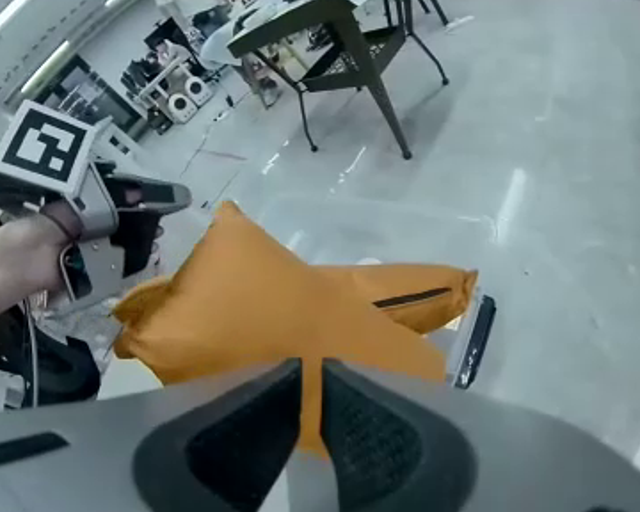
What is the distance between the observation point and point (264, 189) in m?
1.41

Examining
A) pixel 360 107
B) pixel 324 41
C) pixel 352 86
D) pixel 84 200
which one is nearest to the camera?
pixel 84 200

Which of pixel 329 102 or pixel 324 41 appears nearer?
pixel 329 102

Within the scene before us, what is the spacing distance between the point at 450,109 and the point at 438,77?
32.1cm

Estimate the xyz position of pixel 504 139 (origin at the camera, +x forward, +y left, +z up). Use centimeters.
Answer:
(81.7, -68.0, 41.3)

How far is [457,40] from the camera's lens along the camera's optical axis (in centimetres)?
123.6

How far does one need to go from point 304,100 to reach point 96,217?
1.91 m

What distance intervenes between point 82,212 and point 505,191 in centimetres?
98.0

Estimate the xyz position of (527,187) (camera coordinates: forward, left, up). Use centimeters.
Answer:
(70.6, -65.4, 20.2)

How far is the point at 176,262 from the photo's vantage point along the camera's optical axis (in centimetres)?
153.3

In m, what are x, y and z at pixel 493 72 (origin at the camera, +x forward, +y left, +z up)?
(0.987, -0.848, 0.867)

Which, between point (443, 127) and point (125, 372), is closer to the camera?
point (125, 372)

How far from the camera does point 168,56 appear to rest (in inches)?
133.62

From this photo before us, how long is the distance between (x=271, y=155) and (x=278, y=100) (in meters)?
0.79

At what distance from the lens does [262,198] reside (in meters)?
1.38

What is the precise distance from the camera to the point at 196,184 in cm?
195.9

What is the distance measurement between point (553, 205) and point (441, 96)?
754 mm

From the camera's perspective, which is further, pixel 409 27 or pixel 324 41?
pixel 324 41

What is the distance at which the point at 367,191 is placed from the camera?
1.03 metres

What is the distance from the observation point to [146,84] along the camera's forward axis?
10.882 feet

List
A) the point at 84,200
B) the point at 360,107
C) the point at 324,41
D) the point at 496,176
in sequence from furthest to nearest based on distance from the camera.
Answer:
1. the point at 324,41
2. the point at 360,107
3. the point at 496,176
4. the point at 84,200

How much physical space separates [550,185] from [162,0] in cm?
268.8

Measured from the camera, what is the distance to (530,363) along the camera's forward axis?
20.86 inches
